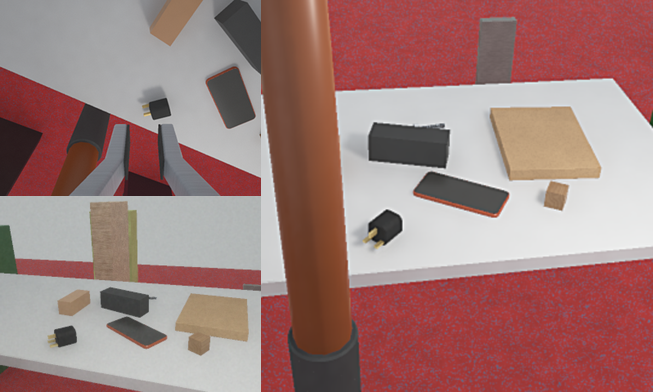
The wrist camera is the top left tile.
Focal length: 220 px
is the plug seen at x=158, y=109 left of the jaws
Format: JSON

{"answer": false}

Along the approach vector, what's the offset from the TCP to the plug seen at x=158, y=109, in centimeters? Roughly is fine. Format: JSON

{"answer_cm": 30}

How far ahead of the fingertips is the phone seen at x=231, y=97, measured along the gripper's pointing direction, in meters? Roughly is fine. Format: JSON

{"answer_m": 0.33}

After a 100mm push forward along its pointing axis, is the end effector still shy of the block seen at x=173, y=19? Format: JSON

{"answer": true}

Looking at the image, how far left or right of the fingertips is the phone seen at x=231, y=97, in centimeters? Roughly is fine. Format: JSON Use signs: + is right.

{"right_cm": 20}

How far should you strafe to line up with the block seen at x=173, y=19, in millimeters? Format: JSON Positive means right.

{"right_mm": 52}

